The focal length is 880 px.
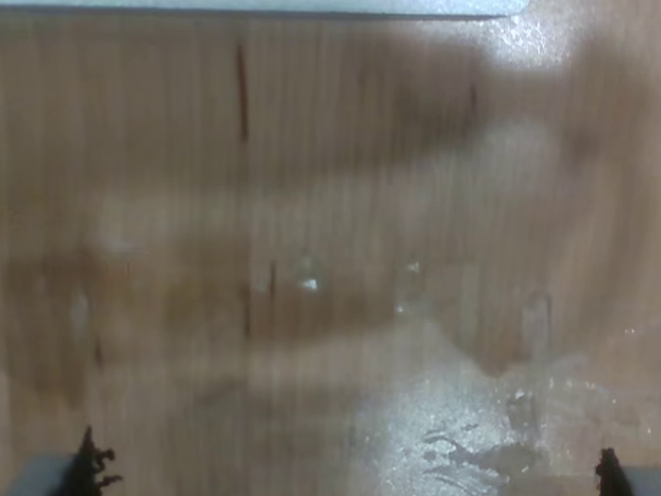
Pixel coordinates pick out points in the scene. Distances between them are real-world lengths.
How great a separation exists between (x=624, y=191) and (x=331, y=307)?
2.36 inches

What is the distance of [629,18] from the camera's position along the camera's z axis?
0.523 ft

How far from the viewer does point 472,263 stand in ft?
0.547

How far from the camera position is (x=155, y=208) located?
6.26 inches

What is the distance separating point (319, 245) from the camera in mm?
163

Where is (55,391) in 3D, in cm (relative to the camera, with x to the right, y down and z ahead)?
(-5.1, 2.7, 16.5)

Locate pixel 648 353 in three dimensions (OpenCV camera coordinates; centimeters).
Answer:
(6.3, 2.1, 17.4)

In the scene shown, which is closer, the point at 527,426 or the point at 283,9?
the point at 283,9

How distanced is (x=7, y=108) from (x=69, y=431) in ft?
0.198

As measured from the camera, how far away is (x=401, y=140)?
16.0 cm

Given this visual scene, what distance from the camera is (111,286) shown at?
161 millimetres

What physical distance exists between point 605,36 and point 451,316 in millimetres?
59

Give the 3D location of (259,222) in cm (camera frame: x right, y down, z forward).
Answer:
(-1.3, -0.5, 16.1)

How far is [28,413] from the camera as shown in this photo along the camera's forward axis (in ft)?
0.542

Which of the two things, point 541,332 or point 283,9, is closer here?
point 283,9

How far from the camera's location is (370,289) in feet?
0.545

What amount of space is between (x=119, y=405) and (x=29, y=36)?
0.223ft

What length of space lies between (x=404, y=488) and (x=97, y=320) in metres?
0.068

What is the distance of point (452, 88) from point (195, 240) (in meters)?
0.054

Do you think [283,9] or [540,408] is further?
[540,408]

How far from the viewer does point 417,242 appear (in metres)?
0.165
